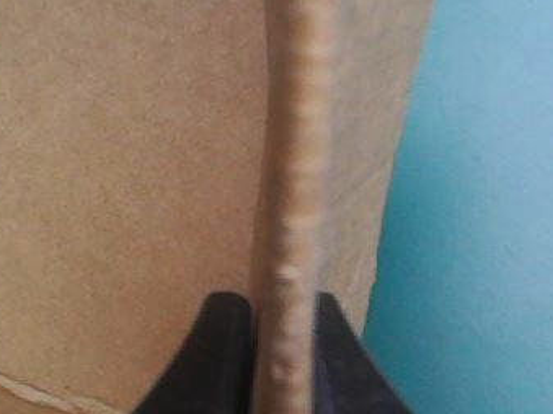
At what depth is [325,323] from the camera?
109mm

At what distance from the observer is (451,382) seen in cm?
30.2

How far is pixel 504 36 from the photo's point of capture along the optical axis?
324 mm

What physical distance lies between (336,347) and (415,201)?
0.726 ft

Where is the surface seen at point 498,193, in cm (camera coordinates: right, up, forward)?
(8.5, 0.6, 31.2)

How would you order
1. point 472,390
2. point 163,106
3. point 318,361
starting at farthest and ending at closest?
point 472,390, point 163,106, point 318,361

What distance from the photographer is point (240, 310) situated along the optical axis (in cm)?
11.2

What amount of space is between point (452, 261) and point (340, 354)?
0.218 m

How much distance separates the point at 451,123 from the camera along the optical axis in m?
0.321

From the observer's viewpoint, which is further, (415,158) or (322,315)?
(415,158)

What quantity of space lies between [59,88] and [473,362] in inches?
7.26

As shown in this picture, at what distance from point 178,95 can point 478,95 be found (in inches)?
6.55

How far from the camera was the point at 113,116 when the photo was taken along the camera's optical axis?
197 millimetres

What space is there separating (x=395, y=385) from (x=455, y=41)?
0.139 meters

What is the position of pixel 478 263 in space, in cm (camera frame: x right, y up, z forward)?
(7.6, -2.1, 30.8)

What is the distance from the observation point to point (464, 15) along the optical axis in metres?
0.330

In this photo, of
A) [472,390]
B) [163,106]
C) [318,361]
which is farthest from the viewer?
[472,390]

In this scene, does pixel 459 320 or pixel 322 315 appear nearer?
pixel 322 315

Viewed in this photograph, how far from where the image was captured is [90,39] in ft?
0.635

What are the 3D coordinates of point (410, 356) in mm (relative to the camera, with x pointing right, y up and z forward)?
(50, -55, 307)

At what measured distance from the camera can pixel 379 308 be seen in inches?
12.30
